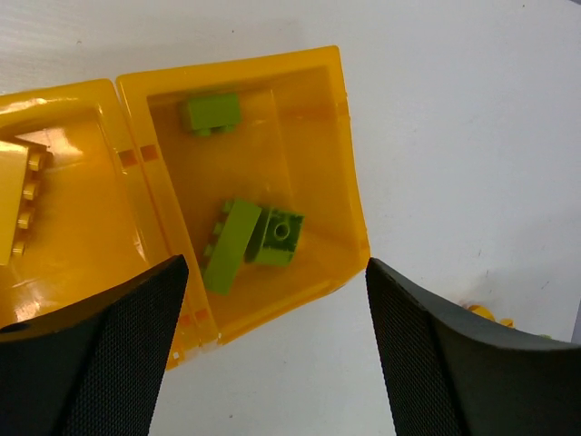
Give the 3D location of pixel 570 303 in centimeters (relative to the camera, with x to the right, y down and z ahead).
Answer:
(44.6, 13.2, 55.7)

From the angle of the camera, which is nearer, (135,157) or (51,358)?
(51,358)

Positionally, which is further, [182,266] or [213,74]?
[213,74]

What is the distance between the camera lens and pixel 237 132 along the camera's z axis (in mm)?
255

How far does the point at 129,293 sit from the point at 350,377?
31.8 cm

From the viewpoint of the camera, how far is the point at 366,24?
287 millimetres

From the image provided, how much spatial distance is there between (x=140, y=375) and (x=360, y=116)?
0.860 ft

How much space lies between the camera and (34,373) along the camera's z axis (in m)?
0.062

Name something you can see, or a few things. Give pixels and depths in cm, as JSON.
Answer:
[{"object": "tray", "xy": [349, 182], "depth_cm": 22.3}, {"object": "yellow brick", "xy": [18, 195], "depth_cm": 17.9}]

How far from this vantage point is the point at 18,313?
217 millimetres

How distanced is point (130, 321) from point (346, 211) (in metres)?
0.160

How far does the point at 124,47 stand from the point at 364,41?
7.21 inches

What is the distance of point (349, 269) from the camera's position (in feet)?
0.827

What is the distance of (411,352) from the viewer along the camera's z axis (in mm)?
93

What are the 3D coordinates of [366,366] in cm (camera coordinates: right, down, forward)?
(8.1, 15.3, 37.0)

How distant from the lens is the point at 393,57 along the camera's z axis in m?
0.306

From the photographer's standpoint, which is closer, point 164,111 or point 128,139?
point 128,139

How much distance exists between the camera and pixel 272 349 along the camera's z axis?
312 mm
